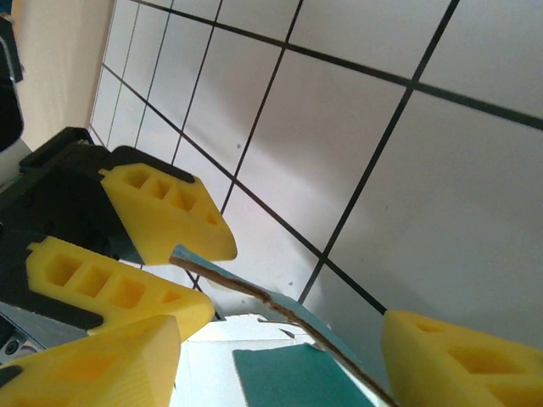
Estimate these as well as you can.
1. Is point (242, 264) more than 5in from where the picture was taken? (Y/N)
Y.
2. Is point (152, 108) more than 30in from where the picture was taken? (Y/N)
N.
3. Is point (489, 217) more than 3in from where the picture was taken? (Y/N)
Y.
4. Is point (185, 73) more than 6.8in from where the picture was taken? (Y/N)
Y.
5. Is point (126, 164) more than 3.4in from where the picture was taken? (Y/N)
Y.
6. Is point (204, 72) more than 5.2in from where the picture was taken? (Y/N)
Y.
